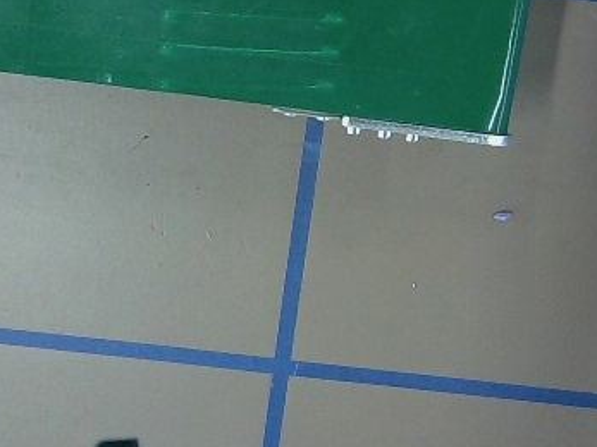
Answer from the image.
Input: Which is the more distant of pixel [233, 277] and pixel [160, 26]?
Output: Pixel [233, 277]
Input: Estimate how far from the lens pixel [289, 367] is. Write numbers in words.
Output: Forty-eight centimetres
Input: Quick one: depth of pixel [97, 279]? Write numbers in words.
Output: Forty-seven centimetres
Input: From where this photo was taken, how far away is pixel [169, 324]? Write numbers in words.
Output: Forty-eight centimetres
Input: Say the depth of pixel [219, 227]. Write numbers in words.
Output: Forty-six centimetres
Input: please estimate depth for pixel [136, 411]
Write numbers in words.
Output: Forty-nine centimetres
